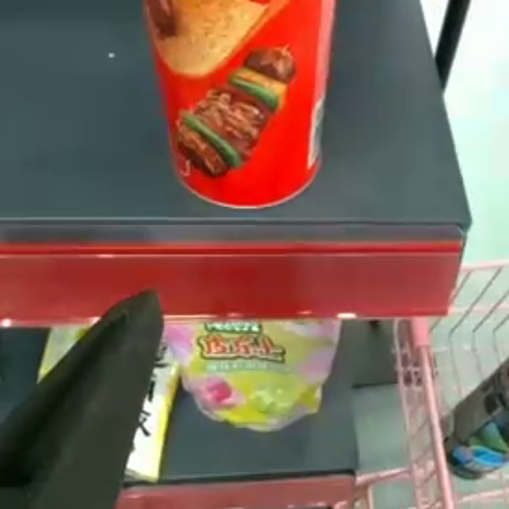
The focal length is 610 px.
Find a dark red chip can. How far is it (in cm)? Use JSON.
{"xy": [240, 48], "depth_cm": 18.7}
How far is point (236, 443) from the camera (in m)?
0.642
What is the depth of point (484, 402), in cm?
47.1
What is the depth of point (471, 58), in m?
1.789
